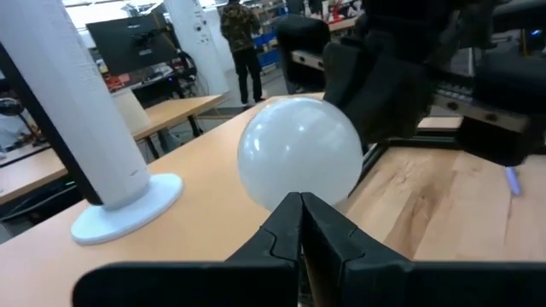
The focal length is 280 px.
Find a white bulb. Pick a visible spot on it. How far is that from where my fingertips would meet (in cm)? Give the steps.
Where the fingertips would meet: at (301, 204), depth ~ 11.0 cm
White bulb: at (300, 156), depth ~ 13.7 cm
Ahead = object depth - fingertip depth = 13.7 - 11.0 = 2.7 cm
Right of the fingertips ~ 0.2 cm
Down from the fingertips ~ -1.9 cm
Straight-line distance = sqrt(ahead**2 + right**2 + down**2) = sqrt(2.7**2 + 0.2**2 + (-1.9)**2) = 3.3 cm
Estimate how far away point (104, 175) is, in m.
0.66
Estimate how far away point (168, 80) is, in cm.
248.0
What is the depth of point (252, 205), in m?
0.60
